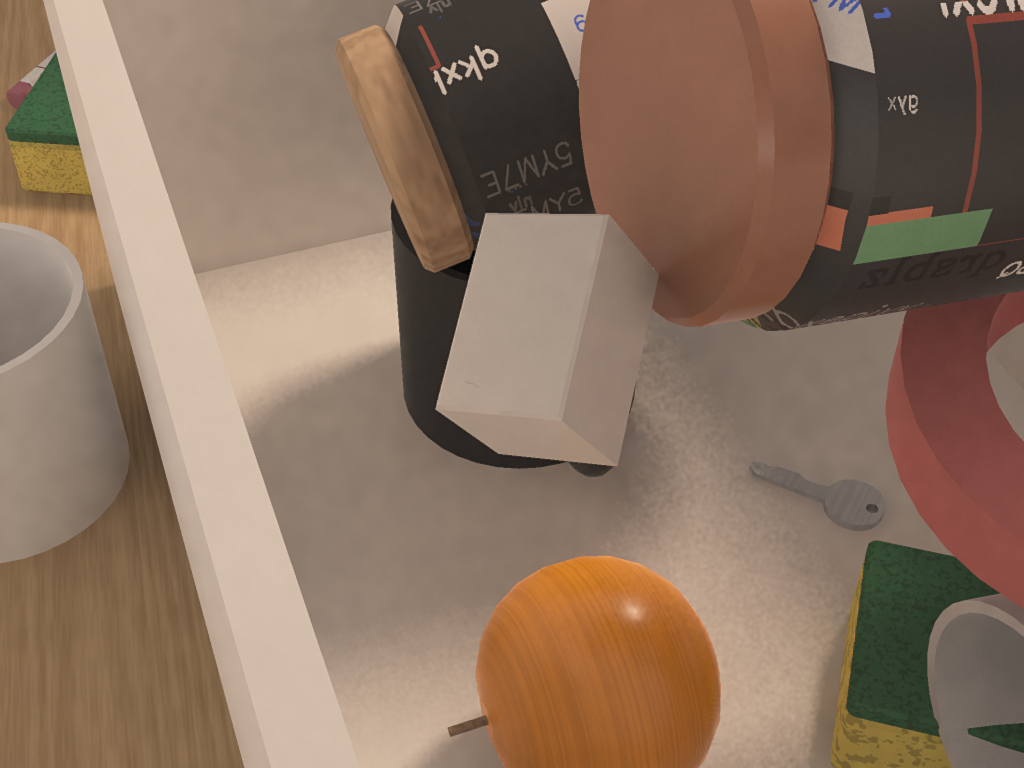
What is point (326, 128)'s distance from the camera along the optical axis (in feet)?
1.692

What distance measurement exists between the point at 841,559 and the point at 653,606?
115mm

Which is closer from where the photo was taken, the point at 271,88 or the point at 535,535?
the point at 535,535

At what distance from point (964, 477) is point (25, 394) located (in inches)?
10.22

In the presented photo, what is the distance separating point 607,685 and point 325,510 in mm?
149

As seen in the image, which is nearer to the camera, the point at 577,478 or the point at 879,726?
the point at 879,726

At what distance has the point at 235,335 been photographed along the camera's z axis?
51.2cm

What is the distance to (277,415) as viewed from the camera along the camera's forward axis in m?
0.482

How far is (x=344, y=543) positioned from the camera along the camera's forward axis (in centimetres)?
44.1

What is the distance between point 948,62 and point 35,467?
0.296 m

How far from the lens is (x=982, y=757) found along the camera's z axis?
0.353 m

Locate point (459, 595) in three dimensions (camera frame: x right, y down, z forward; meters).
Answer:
(-0.016, 0.065, 0.426)

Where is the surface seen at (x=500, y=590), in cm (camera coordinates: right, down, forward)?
(-0.4, 6.3, 42.7)

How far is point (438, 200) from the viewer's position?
1.218ft

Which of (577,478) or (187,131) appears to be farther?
(187,131)

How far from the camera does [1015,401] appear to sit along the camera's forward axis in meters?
0.488

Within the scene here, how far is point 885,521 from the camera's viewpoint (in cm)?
44.8

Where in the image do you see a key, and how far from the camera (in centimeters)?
[835, 498], 45.1 centimeters
